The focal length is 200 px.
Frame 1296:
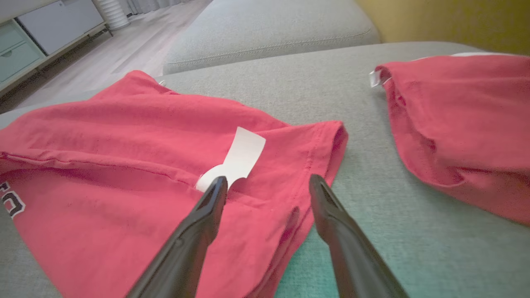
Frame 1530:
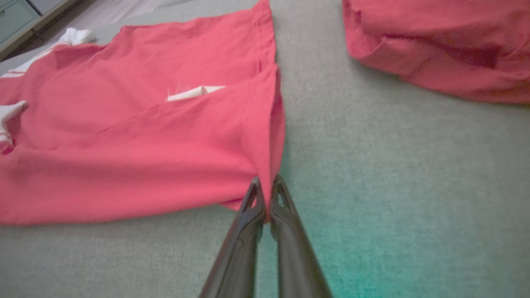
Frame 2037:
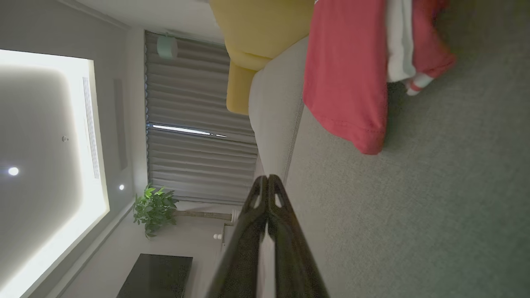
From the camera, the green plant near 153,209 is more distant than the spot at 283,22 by 2.583 meters.
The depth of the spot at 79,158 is 2.701 meters.
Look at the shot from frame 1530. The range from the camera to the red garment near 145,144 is 0.143 meters.
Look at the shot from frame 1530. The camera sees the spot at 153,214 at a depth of 0.127 meters.
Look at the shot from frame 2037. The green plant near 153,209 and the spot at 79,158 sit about 1.197 meters from each other.
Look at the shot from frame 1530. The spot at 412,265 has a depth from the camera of 0.095 meters.
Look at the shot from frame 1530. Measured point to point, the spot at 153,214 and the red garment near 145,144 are 0.050 meters apart.
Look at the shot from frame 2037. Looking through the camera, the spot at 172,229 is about 3.383 meters away.
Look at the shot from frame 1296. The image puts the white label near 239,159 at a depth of 0.162 meters.
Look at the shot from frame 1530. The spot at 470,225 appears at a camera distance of 0.098 meters.
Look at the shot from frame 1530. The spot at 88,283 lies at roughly 0.119 meters from the camera.
